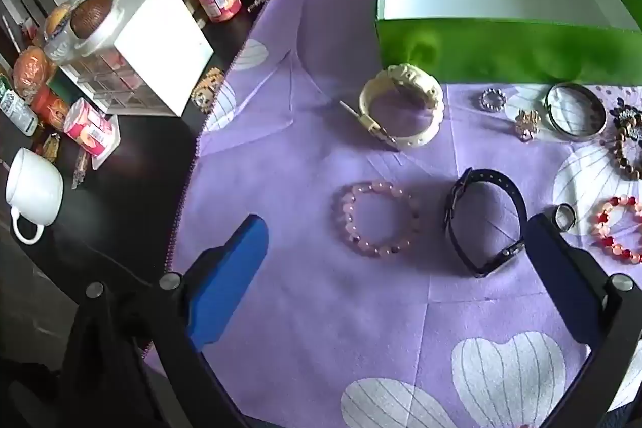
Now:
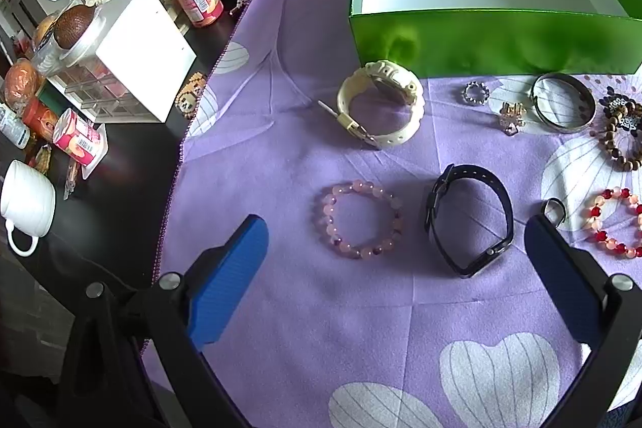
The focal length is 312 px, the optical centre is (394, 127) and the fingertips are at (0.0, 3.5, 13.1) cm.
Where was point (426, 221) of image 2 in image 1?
[443, 222]
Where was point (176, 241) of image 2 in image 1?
[190, 234]
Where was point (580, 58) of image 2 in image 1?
[592, 69]
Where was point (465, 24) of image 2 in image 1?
[485, 32]
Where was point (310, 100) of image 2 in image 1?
[331, 100]
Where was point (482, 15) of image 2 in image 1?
[501, 25]
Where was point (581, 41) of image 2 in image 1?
[594, 53]
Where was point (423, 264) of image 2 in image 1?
[439, 263]
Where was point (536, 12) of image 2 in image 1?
[553, 24]
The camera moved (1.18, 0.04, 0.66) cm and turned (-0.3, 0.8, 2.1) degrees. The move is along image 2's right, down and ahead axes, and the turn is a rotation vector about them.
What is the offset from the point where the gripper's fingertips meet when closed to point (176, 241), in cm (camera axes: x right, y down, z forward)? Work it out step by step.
In image 1: (190, 234)
Lens distortion: too large to triangulate
Depth ≈ 20.0 cm
Right of the camera ≈ -18.2 cm
Down from the camera ≈ 9.5 cm
From the fingertips = (right, down, depth) - fingertips = (-18.2, 9.5, 20.0) - (0.0, 3.5, 13.1) = (-18.2, 6.0, 6.9) cm
Between the fingers? no
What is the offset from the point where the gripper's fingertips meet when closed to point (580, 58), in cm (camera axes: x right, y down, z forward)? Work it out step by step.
In image 1: (592, 69)
Lens distortion: too large to triangulate
Depth ≈ 23.4 cm
Right of the camera ≈ 16.3 cm
Down from the camera ≈ -6.0 cm
From the fingertips = (right, down, depth) - fingertips = (16.3, -6.0, 23.4) - (0.0, 3.5, 13.1) = (16.3, -9.5, 10.3) cm
Between the fingers? no
